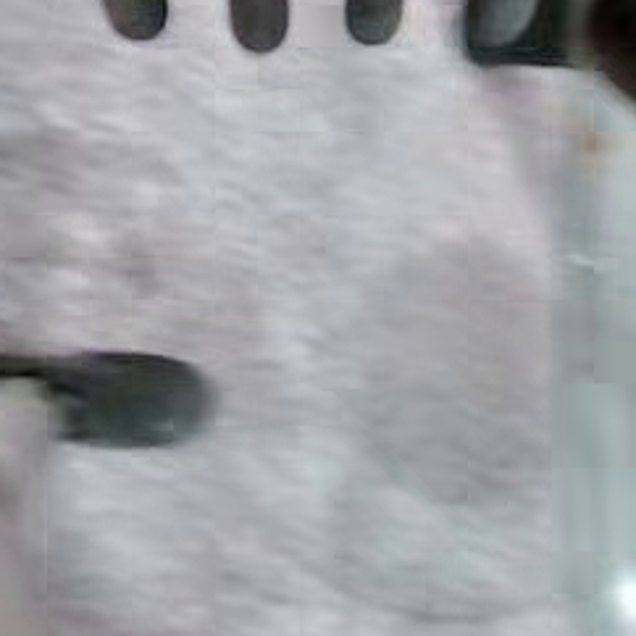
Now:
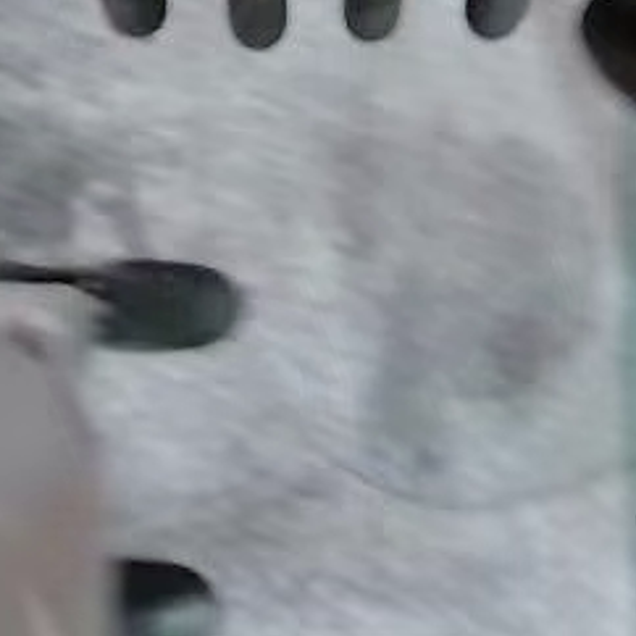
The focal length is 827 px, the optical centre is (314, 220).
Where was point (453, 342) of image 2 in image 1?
[428, 445]
